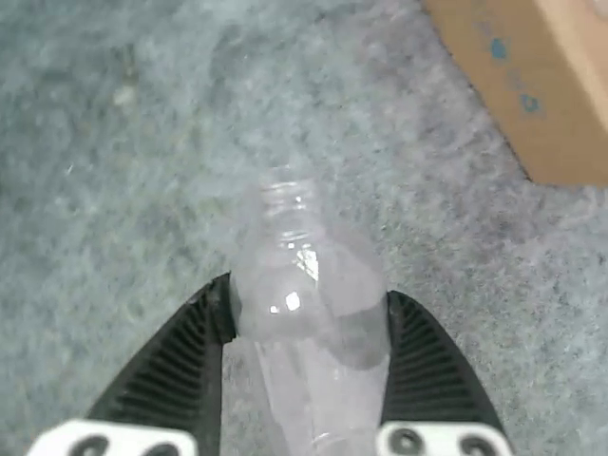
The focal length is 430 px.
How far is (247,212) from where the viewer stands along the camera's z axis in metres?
0.175

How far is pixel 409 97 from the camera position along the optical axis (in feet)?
0.599

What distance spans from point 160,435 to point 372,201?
12.9 cm

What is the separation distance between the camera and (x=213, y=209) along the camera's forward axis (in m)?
0.172

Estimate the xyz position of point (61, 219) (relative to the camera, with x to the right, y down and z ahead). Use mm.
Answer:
(-96, -3, 164)

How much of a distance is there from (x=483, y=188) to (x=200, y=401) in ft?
0.502

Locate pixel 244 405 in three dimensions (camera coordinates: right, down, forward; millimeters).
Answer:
(-29, 74, 180)

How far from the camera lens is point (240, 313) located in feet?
0.417

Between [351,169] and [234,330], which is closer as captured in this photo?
[234,330]

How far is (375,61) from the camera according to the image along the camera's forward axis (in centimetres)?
17.9

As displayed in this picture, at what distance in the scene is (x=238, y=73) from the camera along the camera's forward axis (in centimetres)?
17.0

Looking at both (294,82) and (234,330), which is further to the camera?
(294,82)

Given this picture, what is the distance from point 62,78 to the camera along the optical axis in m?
0.161

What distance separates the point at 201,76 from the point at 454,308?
0.147 meters

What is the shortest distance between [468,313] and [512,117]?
87 mm

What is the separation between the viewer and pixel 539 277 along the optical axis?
0.201 metres

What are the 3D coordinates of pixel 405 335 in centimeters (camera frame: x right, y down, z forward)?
(2.3, 2.7, 10.8)

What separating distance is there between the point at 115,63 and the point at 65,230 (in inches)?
2.61

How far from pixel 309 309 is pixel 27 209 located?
0.118 m

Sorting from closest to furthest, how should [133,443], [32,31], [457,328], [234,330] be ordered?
[133,443] → [234,330] → [32,31] → [457,328]

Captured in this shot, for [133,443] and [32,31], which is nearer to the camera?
[133,443]

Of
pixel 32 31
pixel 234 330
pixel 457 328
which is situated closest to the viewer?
pixel 234 330

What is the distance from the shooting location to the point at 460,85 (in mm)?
186
